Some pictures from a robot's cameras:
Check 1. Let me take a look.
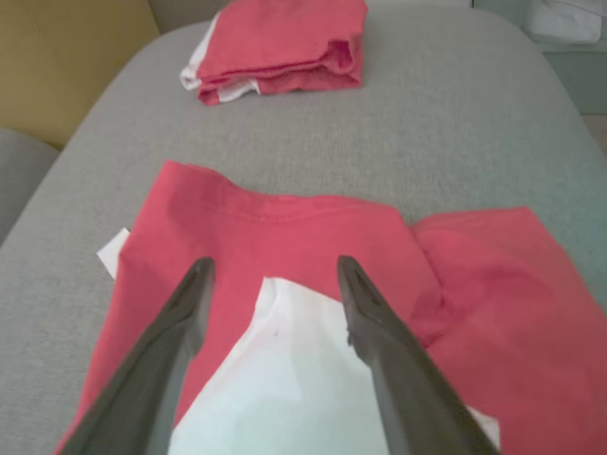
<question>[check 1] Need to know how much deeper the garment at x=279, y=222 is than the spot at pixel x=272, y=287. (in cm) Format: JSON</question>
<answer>{"result_cm": 2.7}</answer>
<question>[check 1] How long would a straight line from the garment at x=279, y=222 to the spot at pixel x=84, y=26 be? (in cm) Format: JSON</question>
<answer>{"result_cm": 47.8}</answer>
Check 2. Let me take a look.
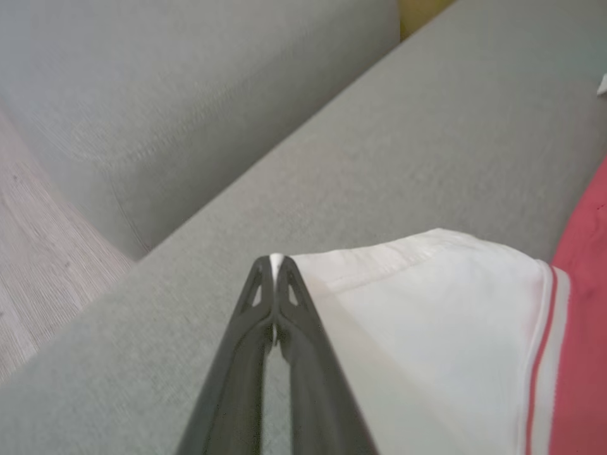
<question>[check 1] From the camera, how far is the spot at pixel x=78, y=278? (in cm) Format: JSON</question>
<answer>{"result_cm": 18.8}</answer>
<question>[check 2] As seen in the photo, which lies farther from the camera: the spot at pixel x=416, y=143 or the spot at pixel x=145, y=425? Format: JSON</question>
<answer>{"result": "spot at pixel x=416, y=143"}</answer>
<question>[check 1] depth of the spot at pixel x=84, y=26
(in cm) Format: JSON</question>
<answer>{"result_cm": 41.7}</answer>
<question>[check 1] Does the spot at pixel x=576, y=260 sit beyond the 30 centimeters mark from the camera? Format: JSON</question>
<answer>{"result": false}</answer>
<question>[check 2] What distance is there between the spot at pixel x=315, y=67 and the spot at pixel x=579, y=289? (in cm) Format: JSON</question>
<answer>{"result_cm": 39.1}</answer>
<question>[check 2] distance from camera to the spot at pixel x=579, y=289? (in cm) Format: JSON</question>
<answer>{"result_cm": 18.0}</answer>
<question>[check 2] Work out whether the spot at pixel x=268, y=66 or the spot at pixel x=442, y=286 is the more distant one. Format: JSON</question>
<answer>{"result": "spot at pixel x=268, y=66"}</answer>
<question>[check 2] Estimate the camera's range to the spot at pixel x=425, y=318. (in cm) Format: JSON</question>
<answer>{"result_cm": 17.3}</answer>
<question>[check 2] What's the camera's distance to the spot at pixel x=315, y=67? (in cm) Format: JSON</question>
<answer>{"result_cm": 44.0}</answer>
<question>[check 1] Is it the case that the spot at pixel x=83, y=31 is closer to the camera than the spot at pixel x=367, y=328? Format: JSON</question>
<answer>{"result": false}</answer>
